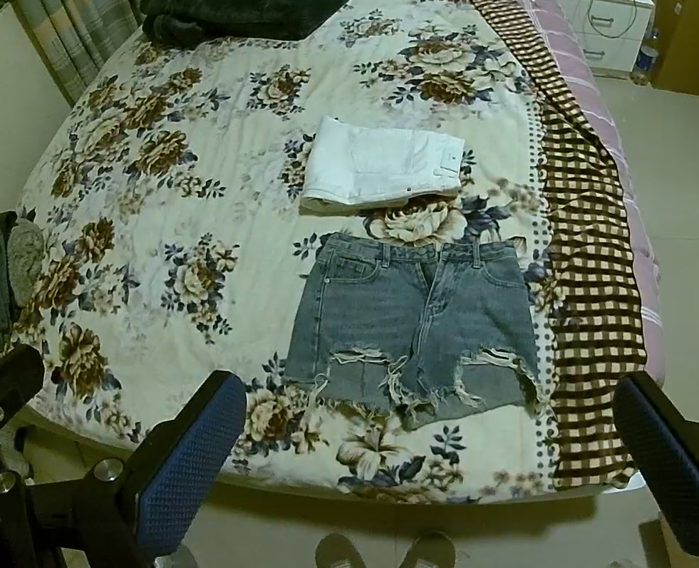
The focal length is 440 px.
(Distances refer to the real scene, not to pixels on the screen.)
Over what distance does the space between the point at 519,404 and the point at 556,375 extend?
0.279 feet

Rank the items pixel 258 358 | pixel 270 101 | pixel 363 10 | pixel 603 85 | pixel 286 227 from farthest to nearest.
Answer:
1. pixel 603 85
2. pixel 363 10
3. pixel 270 101
4. pixel 286 227
5. pixel 258 358

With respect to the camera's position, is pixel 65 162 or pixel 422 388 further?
pixel 65 162

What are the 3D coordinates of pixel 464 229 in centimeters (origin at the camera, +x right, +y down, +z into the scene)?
(23.5, -11.0, 86.7)

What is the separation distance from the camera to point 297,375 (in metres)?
0.822

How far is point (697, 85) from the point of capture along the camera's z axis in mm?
1495

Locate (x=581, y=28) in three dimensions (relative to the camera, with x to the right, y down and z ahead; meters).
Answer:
(0.989, -1.126, 1.484)

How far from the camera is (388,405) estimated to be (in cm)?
76.4

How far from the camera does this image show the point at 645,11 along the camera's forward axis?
130.4cm

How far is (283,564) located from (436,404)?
2.564 ft

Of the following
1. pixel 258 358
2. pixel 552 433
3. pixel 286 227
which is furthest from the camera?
pixel 286 227

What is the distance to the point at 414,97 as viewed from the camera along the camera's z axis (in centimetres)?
108.4

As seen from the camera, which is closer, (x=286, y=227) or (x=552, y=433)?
(x=552, y=433)

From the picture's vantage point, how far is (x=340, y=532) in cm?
109.9

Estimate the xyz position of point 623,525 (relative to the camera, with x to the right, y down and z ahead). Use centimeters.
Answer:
(74.5, 72.9, 93.8)

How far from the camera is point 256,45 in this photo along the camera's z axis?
1.337m

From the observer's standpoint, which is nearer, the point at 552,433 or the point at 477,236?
the point at 552,433

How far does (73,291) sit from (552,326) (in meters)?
1.132

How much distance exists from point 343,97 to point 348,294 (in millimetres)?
598

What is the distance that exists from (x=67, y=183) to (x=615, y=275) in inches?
61.00

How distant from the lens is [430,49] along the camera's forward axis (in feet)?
3.892

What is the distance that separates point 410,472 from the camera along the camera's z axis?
0.726m

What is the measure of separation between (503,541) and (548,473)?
0.511m
